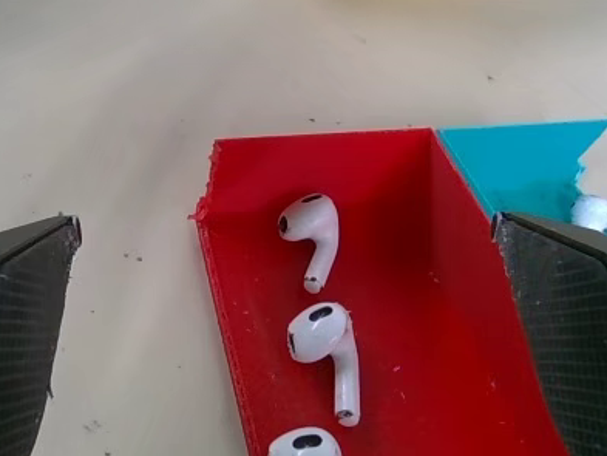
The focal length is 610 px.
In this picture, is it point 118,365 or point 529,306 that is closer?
point 529,306

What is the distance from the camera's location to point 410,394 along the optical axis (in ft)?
0.604

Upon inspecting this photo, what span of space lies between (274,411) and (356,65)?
0.595 feet

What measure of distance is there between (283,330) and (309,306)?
0.012m

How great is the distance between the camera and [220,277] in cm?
19.7

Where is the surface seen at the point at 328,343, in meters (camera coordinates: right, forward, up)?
(0.007, 0.176, -0.033)

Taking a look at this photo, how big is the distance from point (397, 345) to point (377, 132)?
0.067 metres

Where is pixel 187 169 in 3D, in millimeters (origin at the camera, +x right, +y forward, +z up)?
(-44, 226, 22)

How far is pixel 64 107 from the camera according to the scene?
9.17 inches

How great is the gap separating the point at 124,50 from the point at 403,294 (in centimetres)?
16.3

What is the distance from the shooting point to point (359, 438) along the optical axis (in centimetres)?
17.3

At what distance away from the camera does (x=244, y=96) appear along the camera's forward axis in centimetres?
26.0

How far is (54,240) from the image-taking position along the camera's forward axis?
0.091 m

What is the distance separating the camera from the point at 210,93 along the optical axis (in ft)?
0.843

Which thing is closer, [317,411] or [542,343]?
[542,343]

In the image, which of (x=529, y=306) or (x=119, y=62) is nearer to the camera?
(x=529, y=306)

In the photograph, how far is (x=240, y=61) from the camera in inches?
10.94
